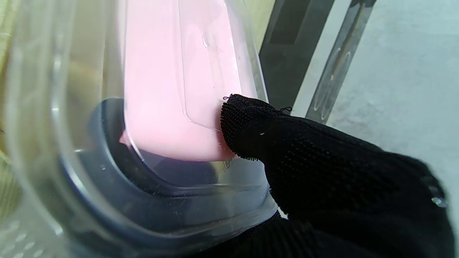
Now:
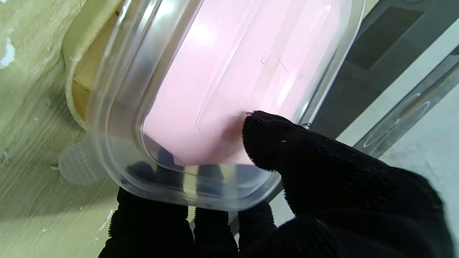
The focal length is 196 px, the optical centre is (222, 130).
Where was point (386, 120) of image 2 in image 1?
[323, 80]
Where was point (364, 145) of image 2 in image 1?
[315, 108]
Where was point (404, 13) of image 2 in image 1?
out of view
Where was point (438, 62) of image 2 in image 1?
[344, 16]
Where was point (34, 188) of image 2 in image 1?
out of view
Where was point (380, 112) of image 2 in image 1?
[316, 75]
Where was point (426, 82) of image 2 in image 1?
[341, 36]
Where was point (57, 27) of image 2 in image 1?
out of view
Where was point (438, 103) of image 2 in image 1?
[356, 50]
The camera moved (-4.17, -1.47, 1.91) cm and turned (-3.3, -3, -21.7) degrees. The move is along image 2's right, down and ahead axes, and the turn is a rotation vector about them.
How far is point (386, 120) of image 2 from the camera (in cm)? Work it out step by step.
Same point in image 1: (323, 80)
Lens distortion: small
With the camera's turn undone = (323, 80) rotated by (3.3, 3, 21.7) degrees = (351, 111)
Shift in x = 351 − 386 = -35 px
Pixels from centre = 351 − 222 = 129 px
Depth = (focal length × move right − pixels from centre × move ahead) / shift = (196 × (-4.17) − 129 × 1.91) / (-35) = (-817.32 − 246.39) / (-35) = -1063.71 / (-35) = 30.4 cm
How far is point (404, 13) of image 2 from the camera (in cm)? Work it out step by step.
Same point in image 1: out of view, so can't triangulate
Depth by eye ≈ 32.0 cm
